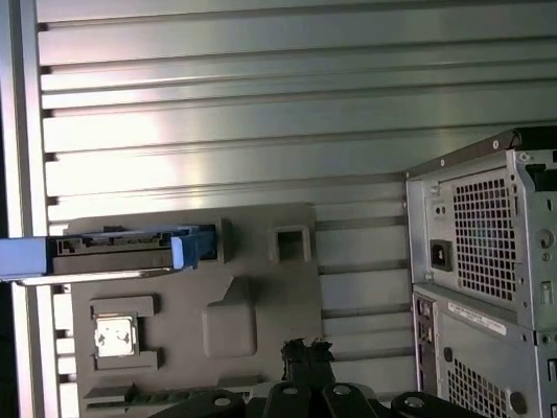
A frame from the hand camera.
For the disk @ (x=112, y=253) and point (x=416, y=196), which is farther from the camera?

point (x=416, y=196)

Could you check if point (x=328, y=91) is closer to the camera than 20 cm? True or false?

false

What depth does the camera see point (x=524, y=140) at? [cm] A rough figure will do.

~21 cm

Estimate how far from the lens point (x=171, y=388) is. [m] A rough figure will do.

~0.36 m

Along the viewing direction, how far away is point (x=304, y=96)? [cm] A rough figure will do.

~38 cm

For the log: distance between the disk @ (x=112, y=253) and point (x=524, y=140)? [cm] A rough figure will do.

~22 cm

